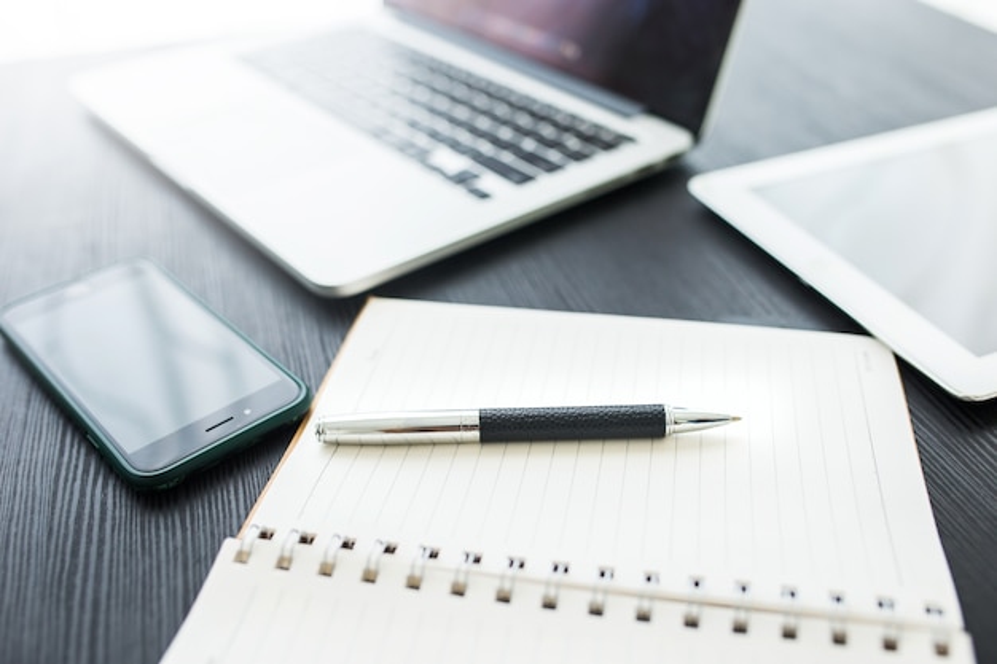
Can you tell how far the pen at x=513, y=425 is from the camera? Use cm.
Its depth is about 47.3 centimeters.
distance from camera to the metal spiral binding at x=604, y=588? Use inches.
16.7 inches from the camera.
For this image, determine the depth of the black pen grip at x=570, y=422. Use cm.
47.2 centimeters.
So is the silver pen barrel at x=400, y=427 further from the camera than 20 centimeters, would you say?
yes
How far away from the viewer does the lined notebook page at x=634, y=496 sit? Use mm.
The camera is 453 millimeters from the lined notebook page at x=634, y=496.
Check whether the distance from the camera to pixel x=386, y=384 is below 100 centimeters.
yes
